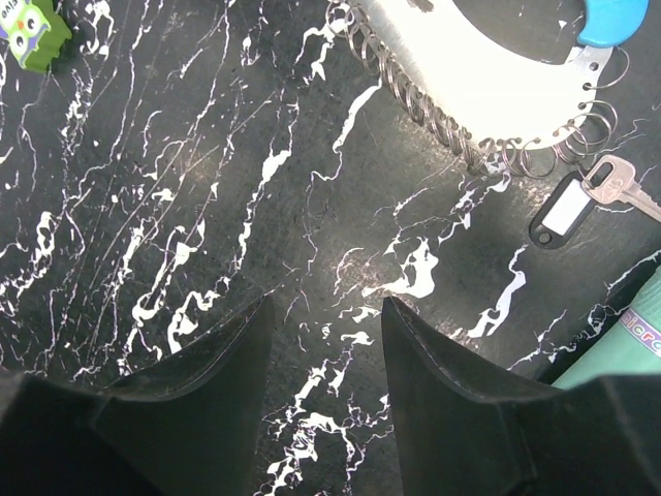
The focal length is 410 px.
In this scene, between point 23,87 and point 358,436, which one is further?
point 23,87

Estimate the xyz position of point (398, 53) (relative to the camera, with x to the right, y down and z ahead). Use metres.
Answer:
(0.041, -0.120, 0.244)

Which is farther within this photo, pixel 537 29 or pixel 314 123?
pixel 314 123

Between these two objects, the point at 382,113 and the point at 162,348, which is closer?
the point at 382,113

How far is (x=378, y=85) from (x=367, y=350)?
0.178 m

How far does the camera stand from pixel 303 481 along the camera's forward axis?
1.071 ft

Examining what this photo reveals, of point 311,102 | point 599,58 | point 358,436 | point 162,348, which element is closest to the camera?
point 599,58

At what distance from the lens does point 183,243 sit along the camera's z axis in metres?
0.326

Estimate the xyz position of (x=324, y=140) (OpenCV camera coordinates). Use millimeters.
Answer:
(-4, -75, 271)

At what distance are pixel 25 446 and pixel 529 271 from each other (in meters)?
0.253

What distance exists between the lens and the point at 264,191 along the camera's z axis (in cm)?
29.3

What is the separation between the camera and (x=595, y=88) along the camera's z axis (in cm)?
21.0

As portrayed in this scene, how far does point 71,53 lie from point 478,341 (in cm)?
38.9

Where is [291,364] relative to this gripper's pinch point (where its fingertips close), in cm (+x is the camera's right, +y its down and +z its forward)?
(-2.9, 6.6, 16.1)

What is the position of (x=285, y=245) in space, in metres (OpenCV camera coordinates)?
(-0.033, -0.005, 0.295)

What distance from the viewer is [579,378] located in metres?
0.223

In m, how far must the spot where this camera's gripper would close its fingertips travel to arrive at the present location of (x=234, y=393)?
0.063

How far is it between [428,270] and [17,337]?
0.434 meters

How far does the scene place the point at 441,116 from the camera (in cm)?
24.1

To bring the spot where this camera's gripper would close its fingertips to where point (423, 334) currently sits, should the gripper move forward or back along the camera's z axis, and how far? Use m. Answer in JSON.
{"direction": "back", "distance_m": 0.045}

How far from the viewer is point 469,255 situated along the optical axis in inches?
9.93

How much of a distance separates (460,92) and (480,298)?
0.410 feet

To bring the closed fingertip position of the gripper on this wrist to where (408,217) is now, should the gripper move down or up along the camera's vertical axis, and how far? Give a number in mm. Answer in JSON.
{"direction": "up", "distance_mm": 42}

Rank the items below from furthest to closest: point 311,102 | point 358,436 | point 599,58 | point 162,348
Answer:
1. point 162,348
2. point 358,436
3. point 311,102
4. point 599,58

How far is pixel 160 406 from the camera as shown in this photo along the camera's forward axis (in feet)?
0.170

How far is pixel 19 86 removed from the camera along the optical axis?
1.179ft

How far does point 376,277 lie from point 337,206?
55 mm
